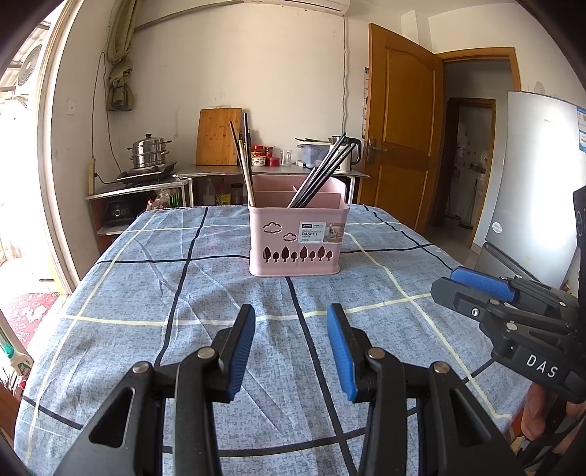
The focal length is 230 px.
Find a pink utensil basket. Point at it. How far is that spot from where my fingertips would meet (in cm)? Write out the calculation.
Where the fingertips would meet: pixel (289, 310), depth: about 13.1 cm
Pink utensil basket: pixel (292, 242), depth: about 32.6 cm
Ahead = object depth - fingertip depth = 32.6 - 13.1 = 19.5 cm
Right of the fingertips: about 0.4 cm
Down from the fingertips: about -4.9 cm
Distance = sqrt(ahead^2 + right^2 + down^2) = sqrt(19.5^2 + 0.4^2 + (-4.9)^2) = 20.1 cm
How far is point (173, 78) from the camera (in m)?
1.122
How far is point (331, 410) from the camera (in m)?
0.159
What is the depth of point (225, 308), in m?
0.269
